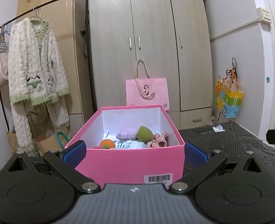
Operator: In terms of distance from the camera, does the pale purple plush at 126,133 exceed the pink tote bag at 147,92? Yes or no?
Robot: no
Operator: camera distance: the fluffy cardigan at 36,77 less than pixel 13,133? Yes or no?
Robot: yes
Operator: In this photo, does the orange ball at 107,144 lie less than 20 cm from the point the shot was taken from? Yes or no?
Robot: no
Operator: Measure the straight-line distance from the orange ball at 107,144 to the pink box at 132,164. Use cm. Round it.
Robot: ~16 cm
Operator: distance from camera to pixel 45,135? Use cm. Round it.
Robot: ~115 cm
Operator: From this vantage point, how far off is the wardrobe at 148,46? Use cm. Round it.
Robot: ~116 cm
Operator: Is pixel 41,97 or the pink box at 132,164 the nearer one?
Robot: the pink box at 132,164
